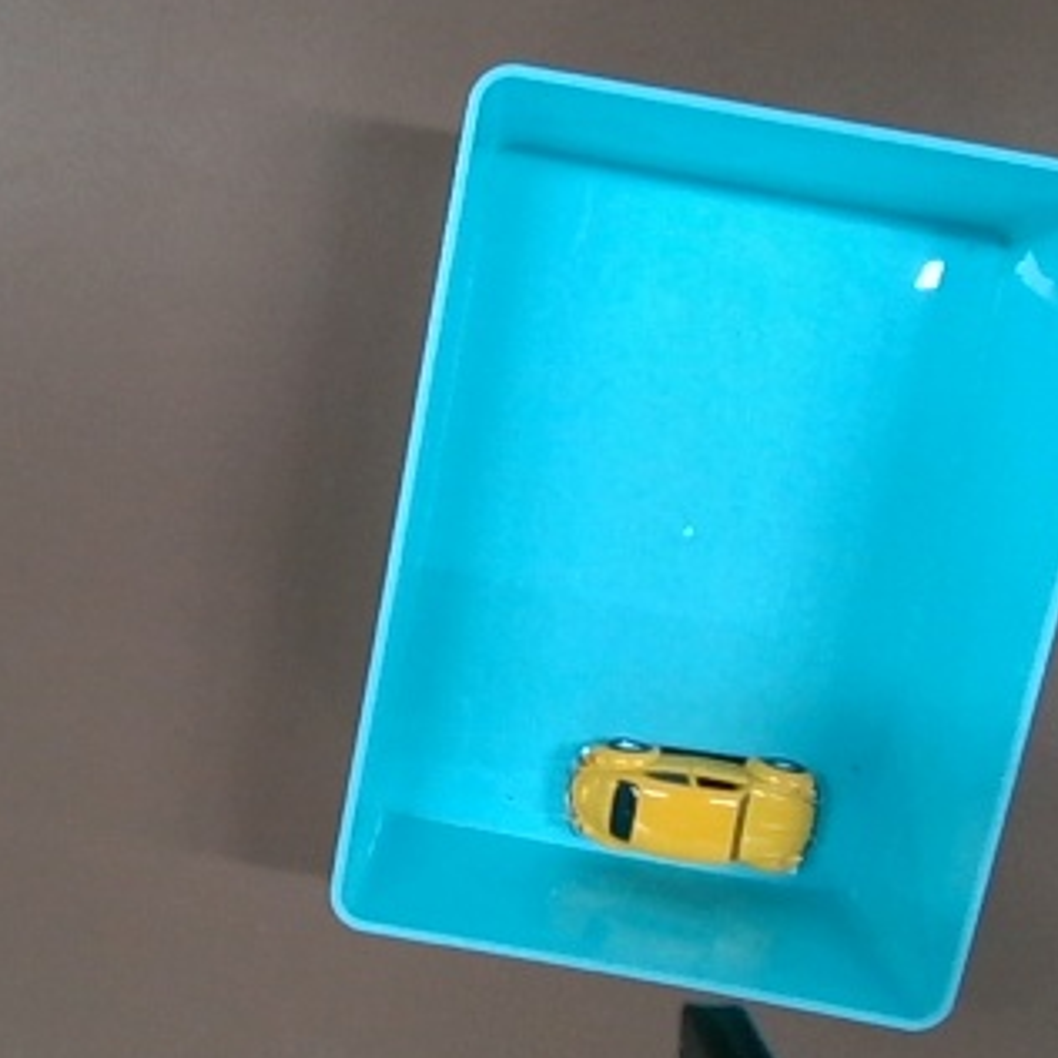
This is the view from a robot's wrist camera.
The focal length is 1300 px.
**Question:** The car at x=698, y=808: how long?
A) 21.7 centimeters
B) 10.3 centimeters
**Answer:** B) 10.3 centimeters

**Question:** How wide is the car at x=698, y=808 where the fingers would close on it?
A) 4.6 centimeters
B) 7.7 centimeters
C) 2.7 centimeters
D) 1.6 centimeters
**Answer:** A) 4.6 centimeters

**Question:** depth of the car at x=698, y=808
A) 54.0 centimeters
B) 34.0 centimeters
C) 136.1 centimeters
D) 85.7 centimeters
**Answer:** A) 54.0 centimeters

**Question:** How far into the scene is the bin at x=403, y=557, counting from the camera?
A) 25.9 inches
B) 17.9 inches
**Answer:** B) 17.9 inches

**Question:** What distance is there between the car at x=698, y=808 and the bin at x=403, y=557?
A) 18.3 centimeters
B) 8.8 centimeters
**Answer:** A) 18.3 centimeters

